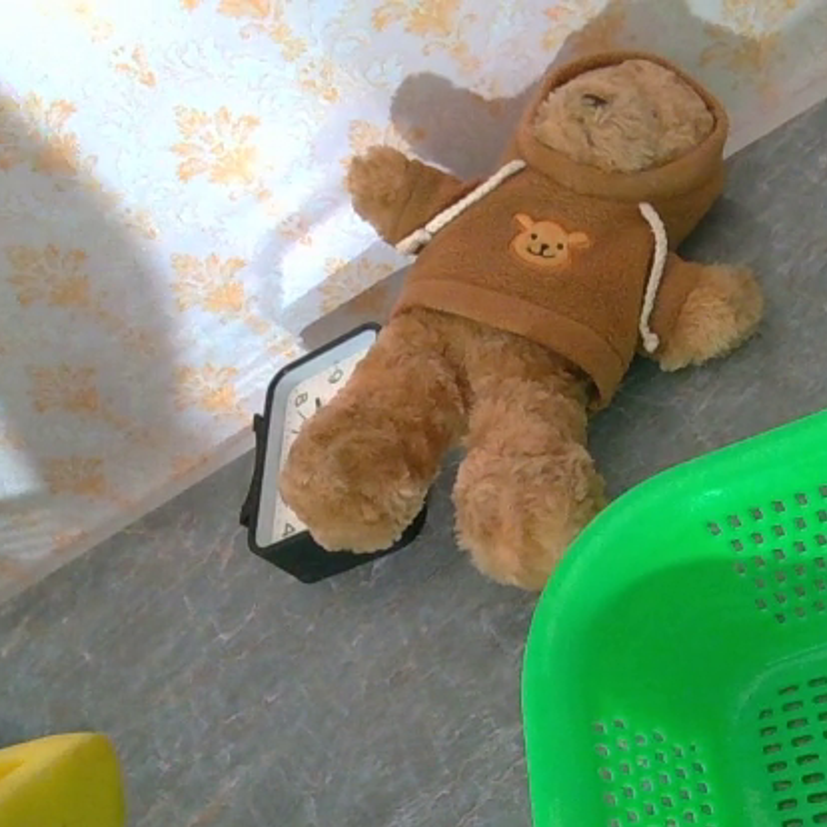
Suppose something hits the teddy bear on the side opposite the clock. Does the teddy bear move right or left in the image? left
Would someone who claims the teddy bear lies left of the image centre be mistaken? yes
For the clock to switch to the other side of the gripper, must it move left or right in the camera's view? right
